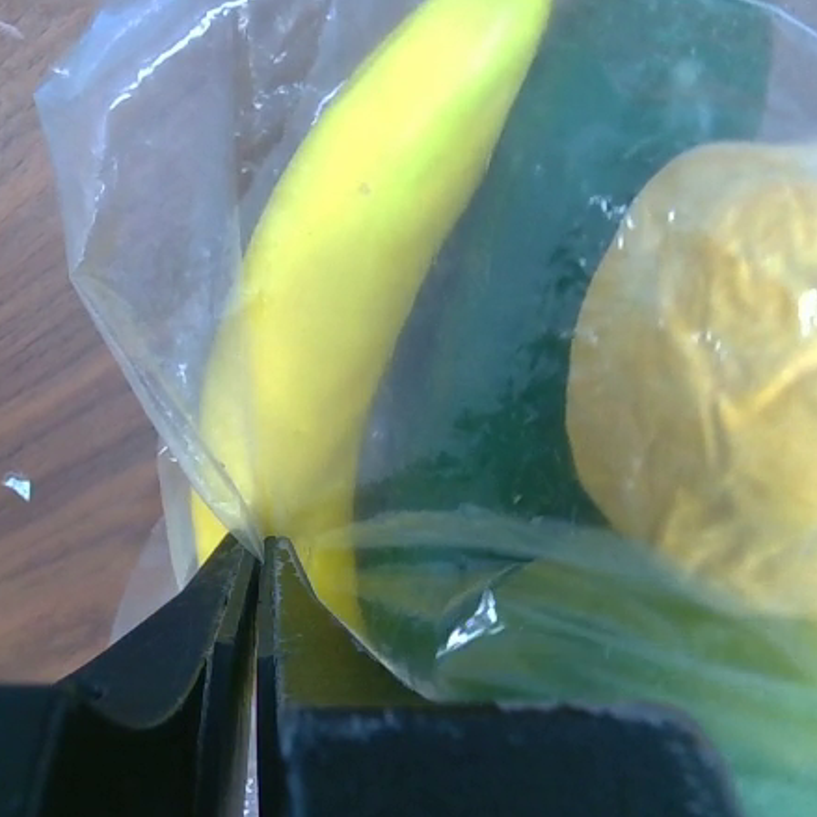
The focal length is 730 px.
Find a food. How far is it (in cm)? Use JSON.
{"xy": [724, 397], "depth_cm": 15.2}
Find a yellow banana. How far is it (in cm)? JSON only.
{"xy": [369, 198], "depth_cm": 14.5}
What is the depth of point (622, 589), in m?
0.175
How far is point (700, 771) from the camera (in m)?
0.032
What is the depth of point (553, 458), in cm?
16.9
